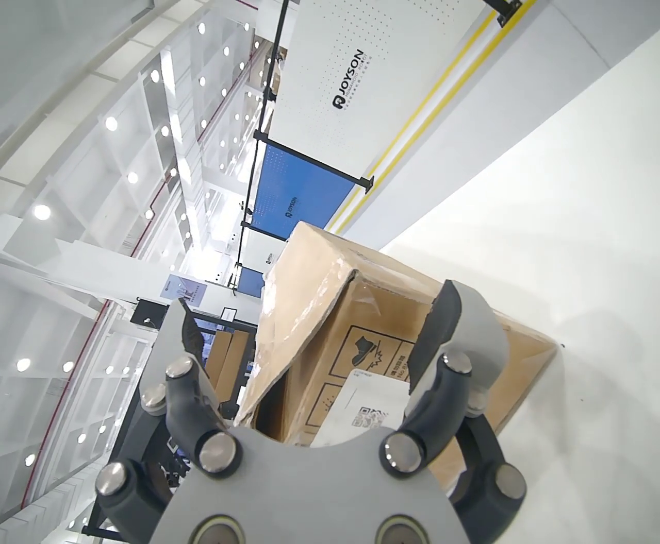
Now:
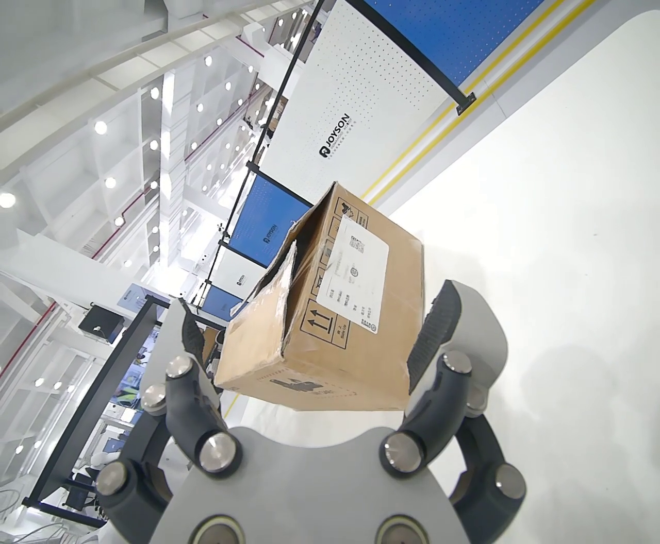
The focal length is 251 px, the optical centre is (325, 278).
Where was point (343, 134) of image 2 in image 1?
[359, 75]
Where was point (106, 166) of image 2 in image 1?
[126, 161]
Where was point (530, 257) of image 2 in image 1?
out of view
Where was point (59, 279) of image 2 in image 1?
[103, 280]
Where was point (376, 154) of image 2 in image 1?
[401, 95]
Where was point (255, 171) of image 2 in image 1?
[264, 141]
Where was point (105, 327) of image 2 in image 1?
[154, 318]
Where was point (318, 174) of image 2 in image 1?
[335, 130]
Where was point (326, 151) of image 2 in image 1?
[340, 101]
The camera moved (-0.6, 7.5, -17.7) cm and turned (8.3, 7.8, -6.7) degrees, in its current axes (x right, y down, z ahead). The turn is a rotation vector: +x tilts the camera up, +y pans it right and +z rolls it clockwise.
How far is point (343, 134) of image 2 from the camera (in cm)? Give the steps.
Same point in image 1: (359, 75)
Lens distortion: too large to triangulate
Depth ≈ 203.2 cm
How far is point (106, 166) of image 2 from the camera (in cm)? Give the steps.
Same point in image 1: (126, 161)
Lens distortion: too large to triangulate
Depth ≈ 447.7 cm
